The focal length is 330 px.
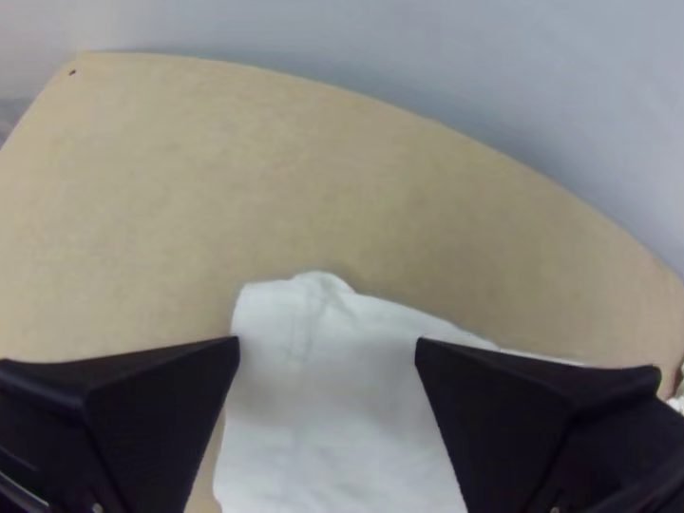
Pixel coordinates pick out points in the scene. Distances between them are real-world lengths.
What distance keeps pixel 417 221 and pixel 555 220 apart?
0.111 metres

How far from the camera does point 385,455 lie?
12.7 centimetres

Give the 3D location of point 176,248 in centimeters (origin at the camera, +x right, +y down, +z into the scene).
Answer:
(-7.9, -0.4, 14.2)

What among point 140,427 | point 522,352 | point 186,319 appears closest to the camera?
point 140,427

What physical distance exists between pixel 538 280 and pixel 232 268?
172mm

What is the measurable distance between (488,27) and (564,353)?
199 millimetres

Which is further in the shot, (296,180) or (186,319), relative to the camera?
(296,180)

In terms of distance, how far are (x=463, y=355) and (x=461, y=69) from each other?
0.593 ft

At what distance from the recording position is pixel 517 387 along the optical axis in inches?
2.29

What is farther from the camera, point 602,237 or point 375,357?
point 602,237

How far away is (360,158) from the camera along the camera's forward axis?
17.7cm

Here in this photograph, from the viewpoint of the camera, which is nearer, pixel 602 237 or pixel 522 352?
pixel 522 352

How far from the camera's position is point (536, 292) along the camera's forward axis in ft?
0.558

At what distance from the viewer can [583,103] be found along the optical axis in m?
0.163

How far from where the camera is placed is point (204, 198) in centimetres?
15.3

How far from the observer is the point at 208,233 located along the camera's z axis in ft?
0.484

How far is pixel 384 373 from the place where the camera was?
14.0 centimetres

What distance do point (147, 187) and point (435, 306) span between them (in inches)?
6.33

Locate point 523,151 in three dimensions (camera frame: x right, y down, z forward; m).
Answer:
(0.143, -0.082, 0.219)

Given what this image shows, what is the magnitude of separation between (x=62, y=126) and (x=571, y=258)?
0.364 meters

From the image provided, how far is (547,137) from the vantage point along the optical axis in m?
0.200

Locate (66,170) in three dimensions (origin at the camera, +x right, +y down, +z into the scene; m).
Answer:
(-0.168, -0.055, 0.143)

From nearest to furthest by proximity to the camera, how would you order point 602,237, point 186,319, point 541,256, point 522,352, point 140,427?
point 140,427 → point 186,319 → point 522,352 → point 541,256 → point 602,237
